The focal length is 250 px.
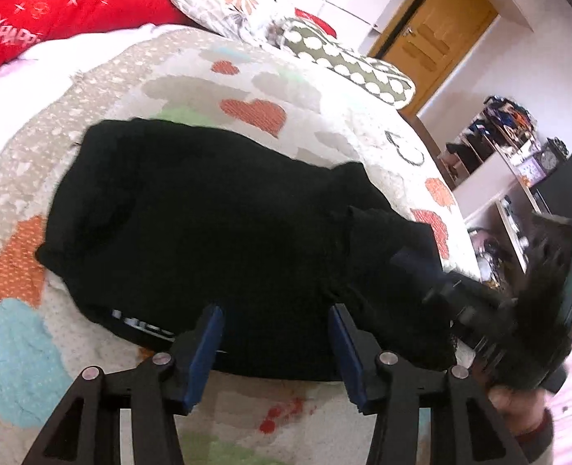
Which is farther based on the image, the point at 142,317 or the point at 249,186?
the point at 249,186

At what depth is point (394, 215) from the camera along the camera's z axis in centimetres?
25.7

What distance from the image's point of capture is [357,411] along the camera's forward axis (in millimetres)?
154

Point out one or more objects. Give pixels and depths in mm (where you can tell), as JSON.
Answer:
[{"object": "black pants", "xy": [222, 237], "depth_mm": 162}, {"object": "wooden door", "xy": [428, 36]}, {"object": "heart-patterned quilt", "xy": [246, 110], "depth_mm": 309}]

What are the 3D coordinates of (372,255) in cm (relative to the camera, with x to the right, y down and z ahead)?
(7.5, 2.0, 21.1)

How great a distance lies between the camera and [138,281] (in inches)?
4.91

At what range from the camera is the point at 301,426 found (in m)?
0.13

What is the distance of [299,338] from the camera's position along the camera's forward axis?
0.15m

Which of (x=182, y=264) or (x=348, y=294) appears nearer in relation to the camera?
(x=182, y=264)

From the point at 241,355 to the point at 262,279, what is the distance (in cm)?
5.1

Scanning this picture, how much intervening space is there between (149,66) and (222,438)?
0.45 m

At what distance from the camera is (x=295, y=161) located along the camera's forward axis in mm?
250

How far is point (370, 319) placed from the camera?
166mm

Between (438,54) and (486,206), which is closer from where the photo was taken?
(486,206)

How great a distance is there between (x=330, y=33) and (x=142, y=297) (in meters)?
1.42

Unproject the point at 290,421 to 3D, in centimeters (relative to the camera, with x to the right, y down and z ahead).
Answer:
(0.4, 12.4, 13.4)

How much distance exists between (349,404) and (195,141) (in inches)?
9.37

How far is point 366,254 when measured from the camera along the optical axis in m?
0.21
